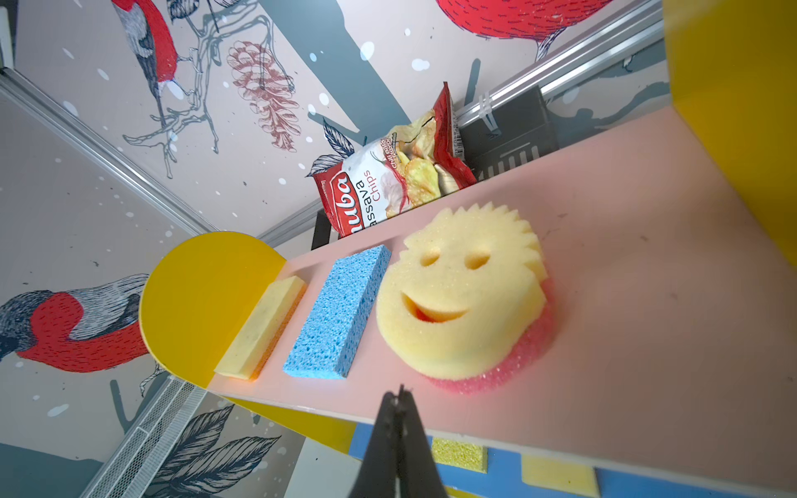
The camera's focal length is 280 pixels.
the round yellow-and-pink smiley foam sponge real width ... 88 millimeters.
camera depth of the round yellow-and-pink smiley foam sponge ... 142 millimeters.
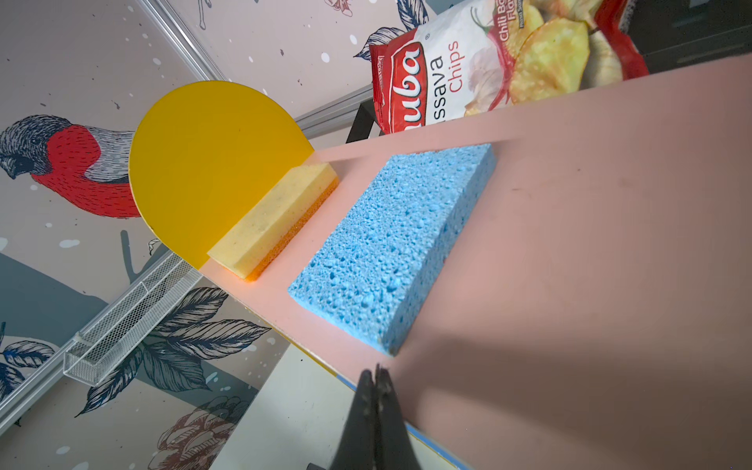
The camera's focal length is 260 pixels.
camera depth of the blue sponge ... 132 millimeters.
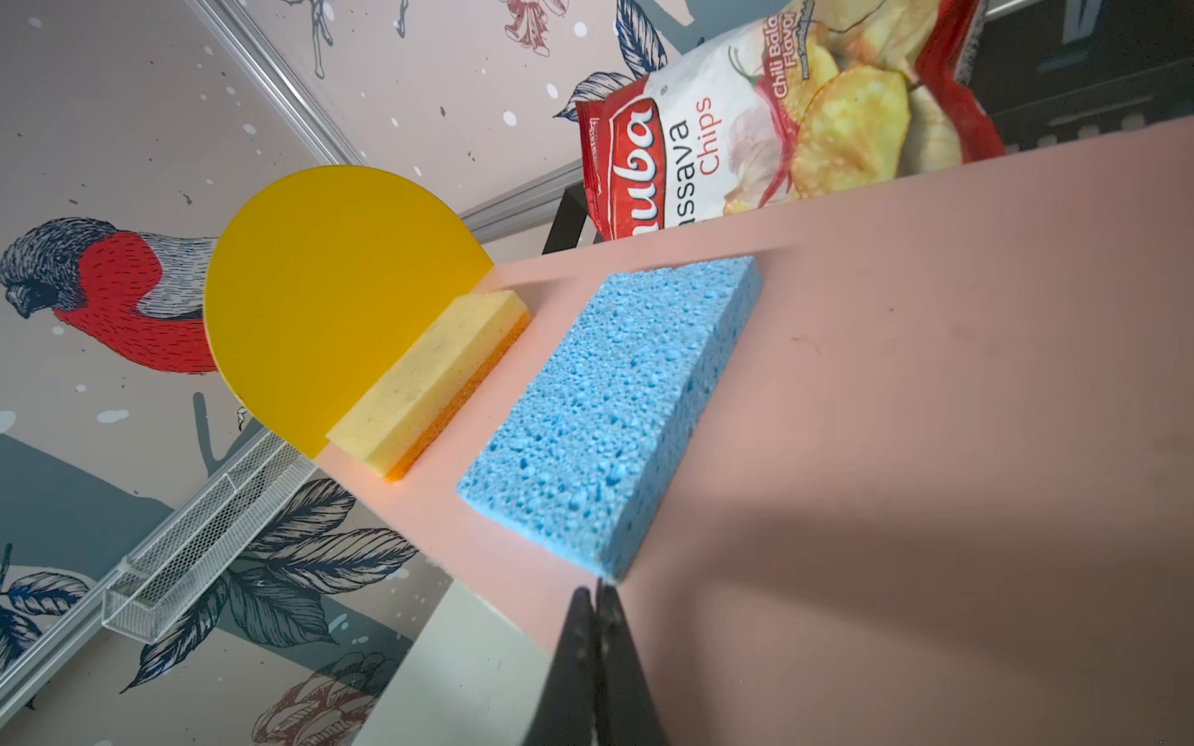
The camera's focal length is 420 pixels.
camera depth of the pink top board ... 106 millimeters.
